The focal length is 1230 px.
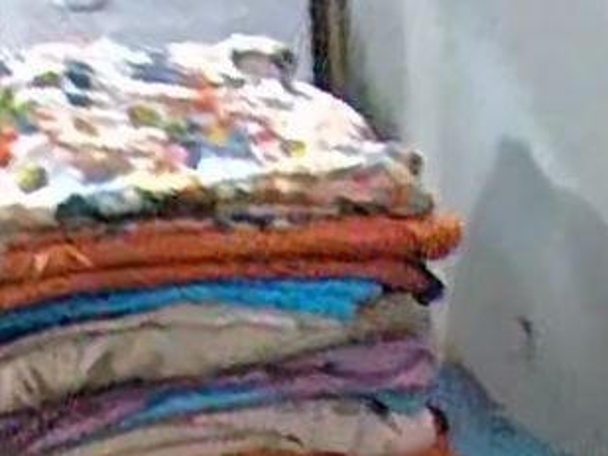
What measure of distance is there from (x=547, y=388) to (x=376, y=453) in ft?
1.555

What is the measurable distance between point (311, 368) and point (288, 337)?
0.083 ft

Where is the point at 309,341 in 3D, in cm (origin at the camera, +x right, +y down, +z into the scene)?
(0.3, 6.1, 65.5)

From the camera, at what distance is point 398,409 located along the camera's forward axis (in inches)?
27.47

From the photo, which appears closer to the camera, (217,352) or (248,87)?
(217,352)

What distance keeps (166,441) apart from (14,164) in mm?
171

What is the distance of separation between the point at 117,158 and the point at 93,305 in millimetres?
78

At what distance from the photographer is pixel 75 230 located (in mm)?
585

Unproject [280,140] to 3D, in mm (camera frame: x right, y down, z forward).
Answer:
(-13, -47, 665)

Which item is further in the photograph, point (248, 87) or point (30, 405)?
point (248, 87)

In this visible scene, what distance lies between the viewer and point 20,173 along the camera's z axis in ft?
1.910

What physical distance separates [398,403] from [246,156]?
0.544ft

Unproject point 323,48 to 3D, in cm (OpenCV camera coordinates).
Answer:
(2.7, -25.0, 170.1)

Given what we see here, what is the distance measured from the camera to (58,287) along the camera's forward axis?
0.586 meters

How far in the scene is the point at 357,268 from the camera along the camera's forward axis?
0.648 metres

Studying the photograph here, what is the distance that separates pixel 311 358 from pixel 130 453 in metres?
0.108

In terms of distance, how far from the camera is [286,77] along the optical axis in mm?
759

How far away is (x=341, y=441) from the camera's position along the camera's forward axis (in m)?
0.683

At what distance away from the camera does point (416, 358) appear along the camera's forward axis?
2.292 feet

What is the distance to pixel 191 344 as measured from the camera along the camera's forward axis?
2.050 ft
